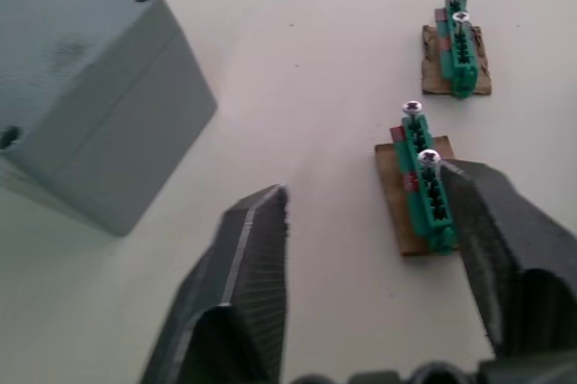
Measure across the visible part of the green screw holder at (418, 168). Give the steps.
Real size ≈ 4.3 cm
Edge pixels: (407, 117), (438, 251)
Size in pixels = √((438 − 407)² + (251 − 117)²) = 138 px
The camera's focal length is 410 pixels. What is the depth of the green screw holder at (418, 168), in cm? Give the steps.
Depth = focal length × real size ÷ size in pixels = 410 × 4.3 ÷ 138 = 12.8 cm
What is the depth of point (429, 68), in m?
0.165
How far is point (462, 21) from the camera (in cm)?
15.3
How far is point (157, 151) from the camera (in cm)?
14.5
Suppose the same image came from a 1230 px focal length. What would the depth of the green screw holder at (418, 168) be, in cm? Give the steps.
Depth = focal length × real size ÷ size in pixels = 1230 × 4.3 ÷ 138 = 38.3 cm
